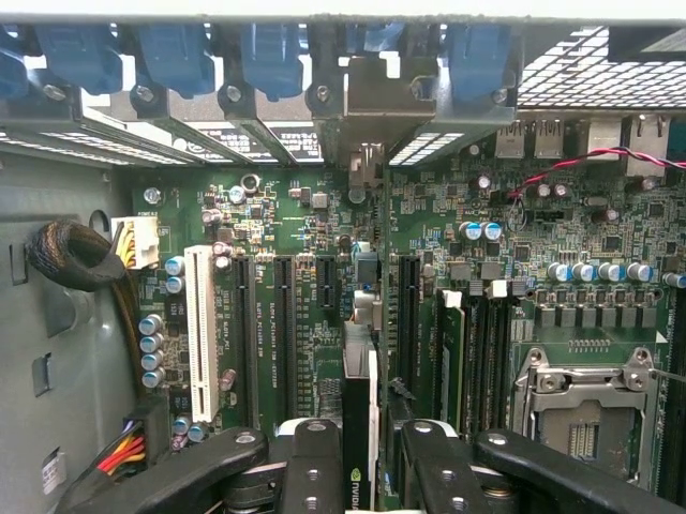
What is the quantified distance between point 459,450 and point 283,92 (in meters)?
0.092

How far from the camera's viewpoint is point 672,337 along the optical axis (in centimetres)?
21.8

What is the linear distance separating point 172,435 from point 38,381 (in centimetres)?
7.9

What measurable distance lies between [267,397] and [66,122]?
16.0 centimetres

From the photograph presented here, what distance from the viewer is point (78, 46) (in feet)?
0.270

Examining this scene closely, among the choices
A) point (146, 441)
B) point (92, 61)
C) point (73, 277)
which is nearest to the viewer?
point (92, 61)

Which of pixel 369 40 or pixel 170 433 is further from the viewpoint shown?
pixel 170 433

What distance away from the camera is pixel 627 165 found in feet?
0.584

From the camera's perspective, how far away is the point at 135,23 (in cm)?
5.8

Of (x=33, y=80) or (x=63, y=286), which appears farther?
(x=63, y=286)

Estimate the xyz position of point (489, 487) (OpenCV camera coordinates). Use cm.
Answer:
(3.3, 5.1, 9.4)

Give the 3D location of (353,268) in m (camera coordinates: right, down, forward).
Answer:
(0.006, 0.003, 0.211)

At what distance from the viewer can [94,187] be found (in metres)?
0.188

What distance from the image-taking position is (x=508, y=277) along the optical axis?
213mm

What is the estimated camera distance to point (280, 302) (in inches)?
8.27

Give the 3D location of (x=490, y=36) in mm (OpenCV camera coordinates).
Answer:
(28, -43, 80)

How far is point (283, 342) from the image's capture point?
0.213 m

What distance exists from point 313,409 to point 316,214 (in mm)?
101

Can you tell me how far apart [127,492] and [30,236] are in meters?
0.113

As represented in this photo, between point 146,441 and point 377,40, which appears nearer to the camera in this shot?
point 377,40

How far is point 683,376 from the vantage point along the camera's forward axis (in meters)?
0.219

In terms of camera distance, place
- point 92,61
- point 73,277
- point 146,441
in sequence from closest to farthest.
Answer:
point 92,61, point 73,277, point 146,441

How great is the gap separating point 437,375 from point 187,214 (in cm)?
15.0
